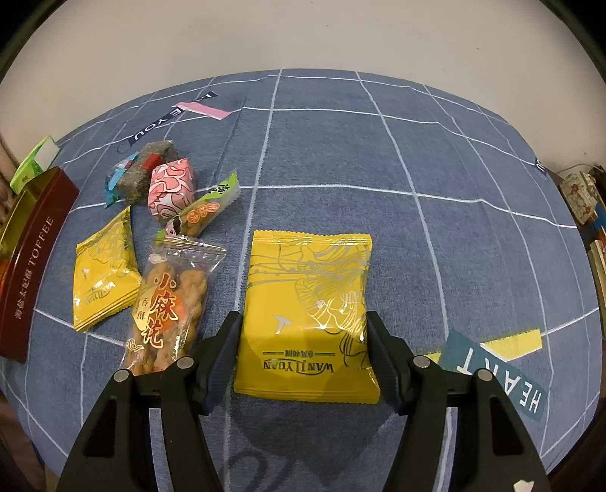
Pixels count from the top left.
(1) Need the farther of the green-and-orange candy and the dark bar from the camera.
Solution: The dark bar is the more distant one.
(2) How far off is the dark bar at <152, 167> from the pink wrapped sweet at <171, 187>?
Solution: Around 0.045 metres, point to point.
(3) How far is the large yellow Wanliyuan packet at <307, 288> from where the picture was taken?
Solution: Depth: 0.117 metres.
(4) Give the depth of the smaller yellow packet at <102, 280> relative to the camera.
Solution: Estimated at 0.116 metres.
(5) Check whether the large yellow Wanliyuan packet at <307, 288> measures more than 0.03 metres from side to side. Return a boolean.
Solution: true
